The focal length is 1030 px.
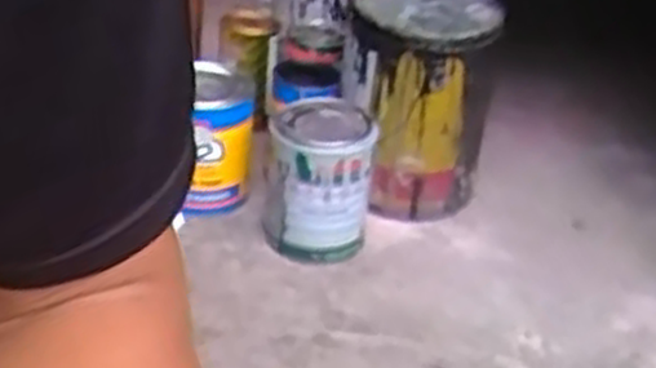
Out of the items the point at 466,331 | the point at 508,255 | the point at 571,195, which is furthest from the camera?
the point at 571,195

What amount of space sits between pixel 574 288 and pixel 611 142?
9.67 inches

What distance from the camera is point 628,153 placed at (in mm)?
1189

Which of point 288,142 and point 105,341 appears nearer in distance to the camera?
point 105,341

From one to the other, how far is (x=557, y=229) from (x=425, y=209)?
15.1 cm

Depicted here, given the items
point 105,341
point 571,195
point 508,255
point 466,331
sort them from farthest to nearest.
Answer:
point 571,195
point 508,255
point 466,331
point 105,341

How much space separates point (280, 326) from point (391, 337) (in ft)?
0.353

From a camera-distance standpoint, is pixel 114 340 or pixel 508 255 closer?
pixel 114 340

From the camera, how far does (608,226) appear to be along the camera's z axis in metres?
1.154

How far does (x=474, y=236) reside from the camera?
3.600 ft

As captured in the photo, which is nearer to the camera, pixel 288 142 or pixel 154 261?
pixel 154 261

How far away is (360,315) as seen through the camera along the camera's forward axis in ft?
3.166

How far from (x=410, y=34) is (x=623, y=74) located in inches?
10.29

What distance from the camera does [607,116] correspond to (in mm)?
1160

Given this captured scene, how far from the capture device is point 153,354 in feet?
1.113

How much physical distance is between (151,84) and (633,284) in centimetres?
83.1

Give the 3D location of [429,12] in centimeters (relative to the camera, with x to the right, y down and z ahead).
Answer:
(10.5, -17.8, 107.8)

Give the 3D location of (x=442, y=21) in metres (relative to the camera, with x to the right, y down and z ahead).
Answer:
(0.116, -0.165, 1.055)

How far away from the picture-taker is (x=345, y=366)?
0.908 metres

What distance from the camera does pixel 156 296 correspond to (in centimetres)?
35.5

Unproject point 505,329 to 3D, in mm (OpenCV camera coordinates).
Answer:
(165, 136, 957)

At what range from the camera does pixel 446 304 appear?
0.996 meters

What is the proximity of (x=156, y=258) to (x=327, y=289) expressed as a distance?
65.1 cm
